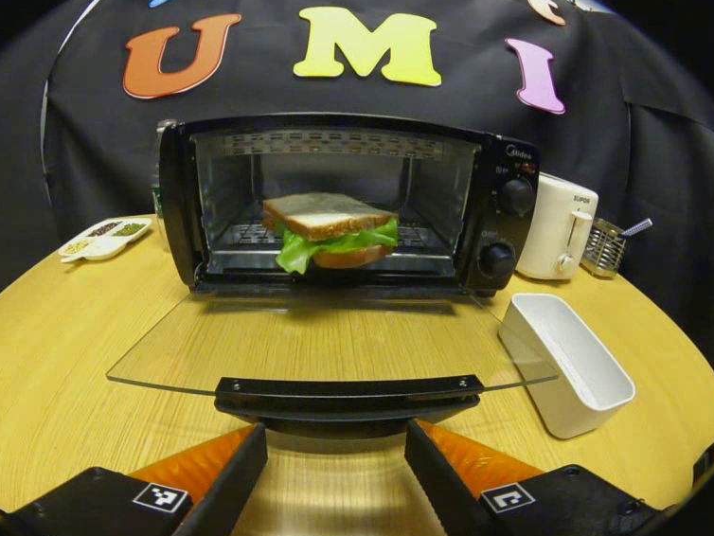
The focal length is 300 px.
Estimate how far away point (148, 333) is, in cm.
23.5
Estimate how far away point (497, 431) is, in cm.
16.8
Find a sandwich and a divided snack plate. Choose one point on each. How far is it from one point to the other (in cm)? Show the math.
Sandwich: pixel (338, 232), depth ≈ 25.0 cm
Divided snack plate: pixel (106, 243), depth ≈ 36.7 cm
Offset across the image ≈ 37.2 cm
Depth offset = 36.7 - 25.0 = 11.7 cm
Distance = √(offset across the image² + depth offset²) = √(37.2² + 11.7²) = 39.0 cm
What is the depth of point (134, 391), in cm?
17.9
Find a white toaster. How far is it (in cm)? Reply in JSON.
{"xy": [565, 205], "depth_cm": 27.5}
